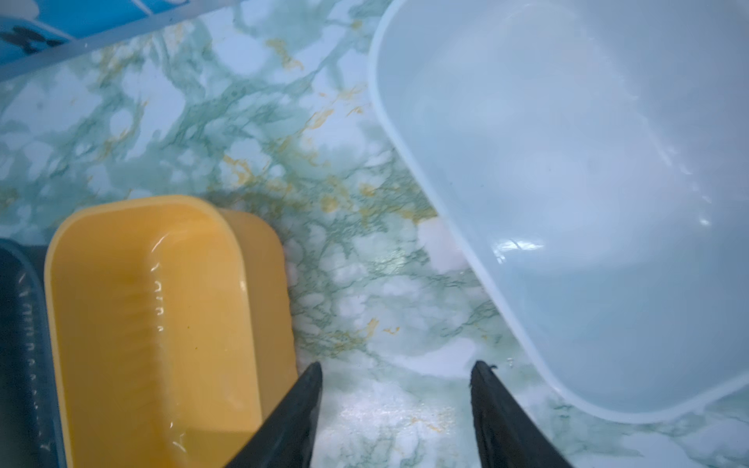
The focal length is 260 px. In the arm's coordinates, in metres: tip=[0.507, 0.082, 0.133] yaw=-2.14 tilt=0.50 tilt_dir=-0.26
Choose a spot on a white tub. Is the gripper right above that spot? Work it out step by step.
White tub: pixel (563, 114)
Where the gripper would land: (413, 296)
Error right in the image ~ 0.106 m
Error up in the image ~ 0.127 m
Image right, in the arm's axes = (cos(yaw), sin(yaw)) = (cos(-2.14), sin(-2.14)) = (-0.539, -0.842)
Image up, in the arm's axes = (-sin(yaw), cos(yaw)) = (0.842, -0.539)
Move = error right * image right + error up * image up = 0.106 * (-0.539, -0.842) + 0.127 * (0.842, -0.539) = (0.050, -0.158) m
New position = tip + move = (0.507, 0.082) + (0.050, -0.158) = (0.557, -0.076) m
Distance to move = sqrt(0.050**2 + (-0.158)**2) = 0.166 m
Lined up (within 0.02 m)? 0.166 >= 0.02, so no
